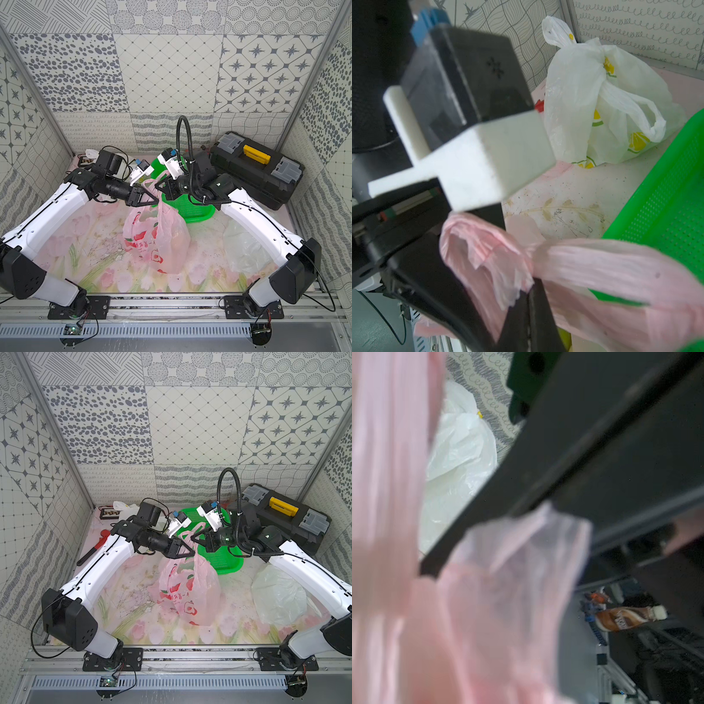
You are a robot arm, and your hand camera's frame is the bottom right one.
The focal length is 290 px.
closer: the spot at [466, 377] or the spot at [597, 647] = spot at [466, 377]
depth of the spot at [385, 684] (cm) = 4.8
measured distance the spot at [680, 614] to the spot at [385, 684] (cm) = 9.1
direct distance the spot at [471, 459]–the spot at [597, 647] (cm) = 71.8
distance between the spot at [613, 669] and the spot at [500, 397] (cm) = 76.5
